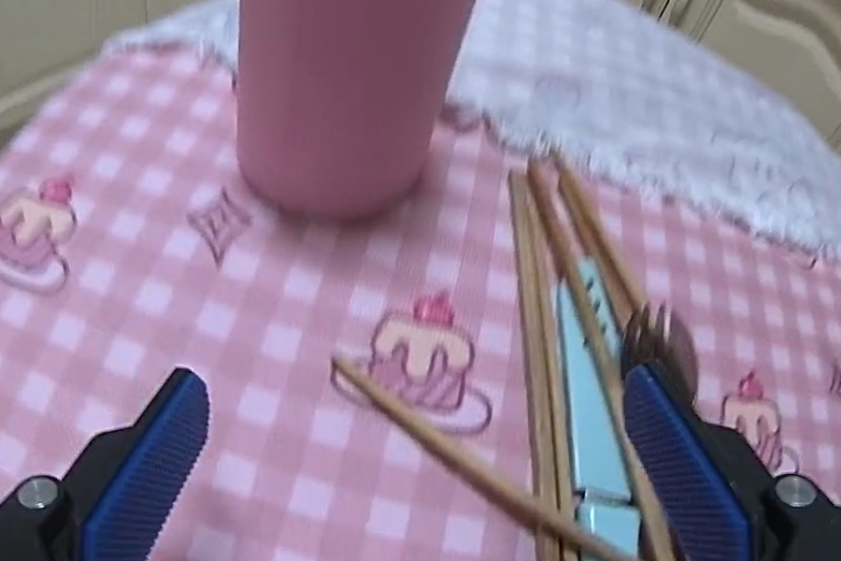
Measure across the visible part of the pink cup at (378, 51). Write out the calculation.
True span: about 7.2 cm
Edges: (239, 44), (457, 55)
Span in the image = sqrt((457 - 239)^2 + (55 - 44)^2) = 218 px
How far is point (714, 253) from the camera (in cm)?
25.8
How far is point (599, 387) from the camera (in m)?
0.195
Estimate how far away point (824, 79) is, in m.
0.615
